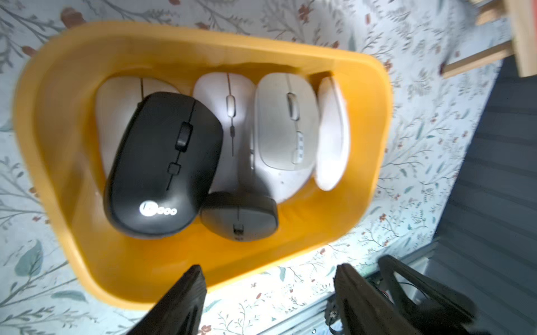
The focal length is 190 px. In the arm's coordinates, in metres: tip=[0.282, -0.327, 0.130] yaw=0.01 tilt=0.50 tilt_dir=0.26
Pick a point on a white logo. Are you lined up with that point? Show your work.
White logo: at (150, 208)
Where the gripper would land: (242, 230)
Offset right in the picture ≈ -0.050 m
Offset up in the picture ≈ 0.020 m
Picture right, in the arm's axes = (cos(yaw), sin(yaw)) = (cos(0.01), sin(0.01)) = (1.000, 0.010)
Picture up, in the arm's axes = (-sin(yaw), cos(yaw)) = (-0.010, 1.000)
Move = offset right × picture right + offset up × picture up = -0.050 × (1.000, 0.010) + 0.020 × (-0.010, 1.000) = (-0.050, 0.019) m
New position = tip + move = (0.282, -0.327) + (-0.050, 0.019) = (0.232, -0.308) m
Length of the move = √((-0.050)² + 0.019²) = 0.053 m
Lined up (within 0.02 m)? 0.053 ≥ 0.02, so no
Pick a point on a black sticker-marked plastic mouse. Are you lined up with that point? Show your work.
Black sticker-marked plastic mouse: at (239, 217)
Where the gripper would land: (242, 230)
Offset right in the picture ≈ -0.002 m
Offset up in the picture ≈ 0.012 m
Picture right, in the arm's axes = (cos(yaw), sin(yaw)) = (cos(0.01), sin(0.01)) = (1.000, 0.010)
Picture up, in the arm's axes = (-sin(yaw), cos(yaw)) = (-0.010, 1.000)
Move = offset right × picture right + offset up × picture up = -0.002 × (1.000, 0.010) + 0.012 × (-0.010, 1.000) = (-0.002, 0.012) m
New position = tip + move = (0.282, -0.327) + (-0.002, 0.012) = (0.280, -0.315) m
Length of the move = √((-0.002)² + 0.012²) = 0.012 m
Lined up (within 0.02 m)? 0.012 < 0.02, so yes
